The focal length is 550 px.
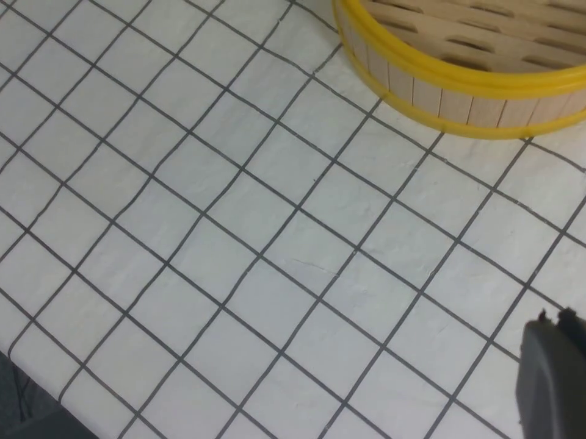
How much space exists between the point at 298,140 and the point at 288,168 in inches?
0.84

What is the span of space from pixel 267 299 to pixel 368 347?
0.230 feet

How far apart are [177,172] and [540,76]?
0.237 meters

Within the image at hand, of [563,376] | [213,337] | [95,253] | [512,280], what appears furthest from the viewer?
[95,253]

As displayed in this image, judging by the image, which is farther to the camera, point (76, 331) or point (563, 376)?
point (76, 331)

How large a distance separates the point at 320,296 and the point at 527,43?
0.202 m

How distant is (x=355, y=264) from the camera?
345 mm

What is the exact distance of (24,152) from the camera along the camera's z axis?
1.370 ft

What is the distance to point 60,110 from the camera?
0.422 meters

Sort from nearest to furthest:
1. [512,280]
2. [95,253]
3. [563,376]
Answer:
1. [563,376]
2. [512,280]
3. [95,253]

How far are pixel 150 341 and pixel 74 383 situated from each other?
0.054 m

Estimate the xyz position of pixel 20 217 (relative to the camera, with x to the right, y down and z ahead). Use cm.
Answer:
(-18.7, -0.1, 40.2)

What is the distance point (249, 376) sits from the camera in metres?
0.339

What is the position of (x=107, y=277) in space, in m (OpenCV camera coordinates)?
(-0.121, 0.038, 0.376)

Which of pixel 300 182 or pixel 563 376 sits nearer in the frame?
pixel 563 376

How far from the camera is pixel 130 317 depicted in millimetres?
365

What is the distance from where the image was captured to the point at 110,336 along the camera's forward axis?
14.33 inches

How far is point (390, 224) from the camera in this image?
0.348 m

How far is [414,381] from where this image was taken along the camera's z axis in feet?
1.045

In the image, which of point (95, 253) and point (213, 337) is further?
point (95, 253)

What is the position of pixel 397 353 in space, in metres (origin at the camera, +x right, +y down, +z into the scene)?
(0.062, 0.080, 0.325)

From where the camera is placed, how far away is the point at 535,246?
327 millimetres
